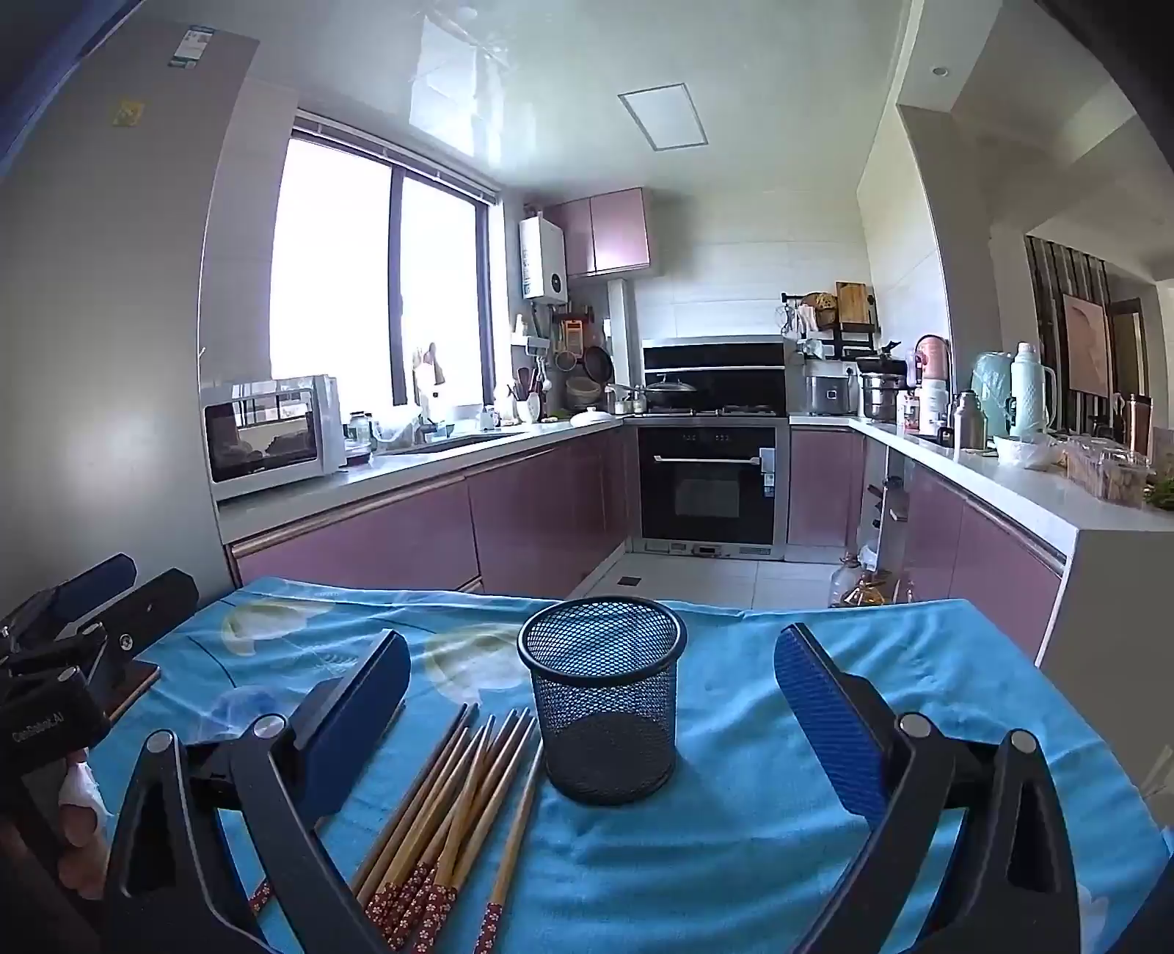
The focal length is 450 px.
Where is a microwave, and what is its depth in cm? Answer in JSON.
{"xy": [266, 432], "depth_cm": 79.6}
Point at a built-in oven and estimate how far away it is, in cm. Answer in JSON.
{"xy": [715, 481], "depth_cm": 229.8}
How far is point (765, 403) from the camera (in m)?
2.417
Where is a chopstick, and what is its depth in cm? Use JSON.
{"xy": [532, 783], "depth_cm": 22.2}
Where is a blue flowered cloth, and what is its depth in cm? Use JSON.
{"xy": [731, 859], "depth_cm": 15.9}
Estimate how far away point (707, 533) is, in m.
2.399
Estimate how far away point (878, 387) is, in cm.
162.9
